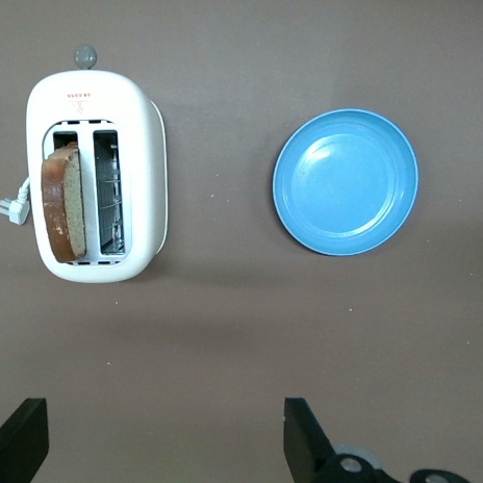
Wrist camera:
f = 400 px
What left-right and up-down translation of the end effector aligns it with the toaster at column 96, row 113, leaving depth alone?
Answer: Left 8.7 cm, then up 18.1 cm.
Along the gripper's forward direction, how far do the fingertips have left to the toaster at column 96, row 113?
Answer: 25.6 cm.
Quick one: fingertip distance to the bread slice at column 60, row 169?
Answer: 25.7 cm.
